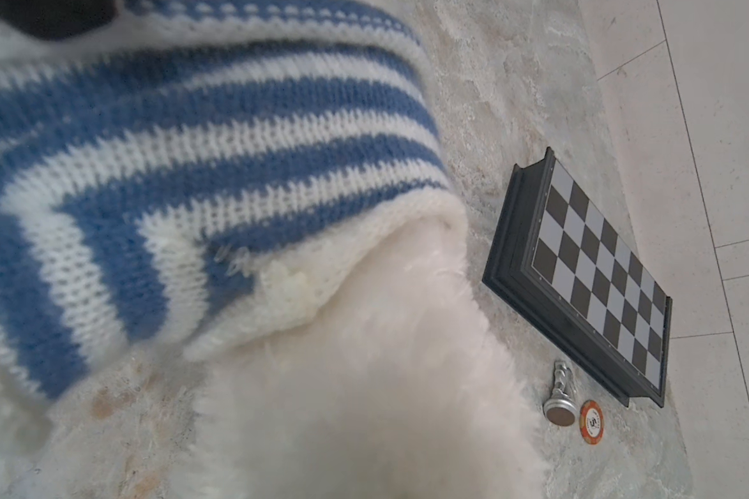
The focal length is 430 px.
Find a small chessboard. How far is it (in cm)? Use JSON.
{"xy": [566, 272], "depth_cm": 37.4}
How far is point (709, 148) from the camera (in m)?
0.500
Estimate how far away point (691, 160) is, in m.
0.515
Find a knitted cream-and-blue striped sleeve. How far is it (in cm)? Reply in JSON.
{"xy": [158, 163], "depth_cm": 7.7}
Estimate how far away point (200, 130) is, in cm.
8.0
